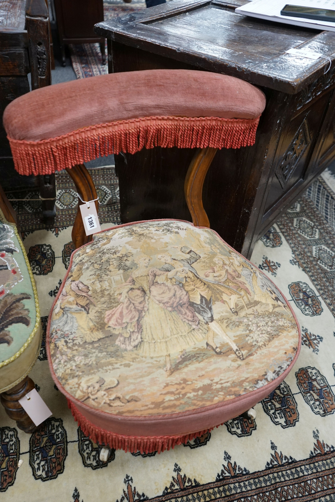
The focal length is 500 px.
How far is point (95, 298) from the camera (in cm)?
97.1
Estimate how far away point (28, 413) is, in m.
1.080
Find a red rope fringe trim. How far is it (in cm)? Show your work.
Pixel: (130, 141)
Endpoints: (14, 155), (257, 125)
Span in the image = √((257 − 14)² + (155 − 125)²) = 245 px
True span ≈ 45.0 cm
Depth = focal length × true span / span in the image = 500 × 45.0 / 245 = 91.8 cm
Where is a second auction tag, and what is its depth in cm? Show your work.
Pixel: (35, 407)
Endpoints: (26, 394), (43, 420)
Span in the image = √((43 − 26)² + (420 − 394)²) = 31 px
True span ≈ 6.8 cm
Depth = focal length × true span / span in the image = 500 × 6.8 / 31 = 109.7 cm
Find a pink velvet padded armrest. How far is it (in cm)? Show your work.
Pixel: (130, 102)
Endpoints: (3, 114), (258, 90)
Span in the image = √((258 − 3)² + (114 − 90)²) = 256 px
True span ≈ 45.6 cm
Depth = focal length × true span / span in the image = 500 × 45.6 / 256 = 89.1 cm
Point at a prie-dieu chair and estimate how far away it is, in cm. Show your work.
Pixel: (154, 277)
Endpoints: (121, 72), (184, 440)
Span in the image = √((184 − 121)² + (440 − 72)²) = 373 px
True span ≈ 69.4 cm
Depth = focal length × true span / span in the image = 500 × 69.4 / 373 = 93.0 cm
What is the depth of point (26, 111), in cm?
80.3
